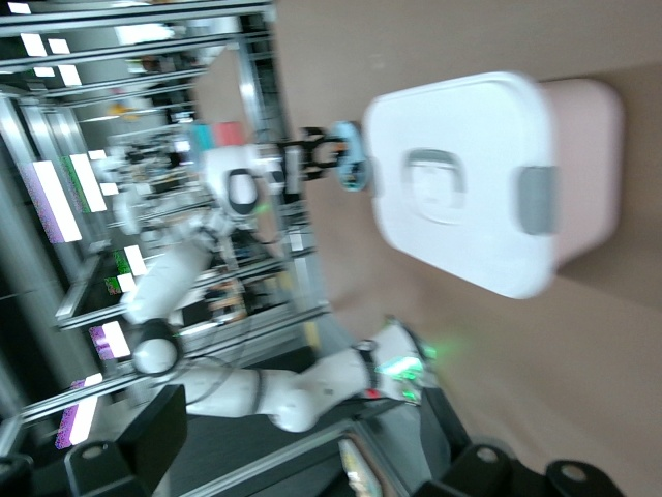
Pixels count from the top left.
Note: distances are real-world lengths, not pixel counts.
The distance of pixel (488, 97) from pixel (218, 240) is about 54 cm.
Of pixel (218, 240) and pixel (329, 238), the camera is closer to pixel (218, 240).
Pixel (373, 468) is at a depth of 142 cm.
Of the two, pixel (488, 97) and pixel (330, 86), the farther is pixel (330, 86).
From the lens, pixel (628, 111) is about 42 cm away.
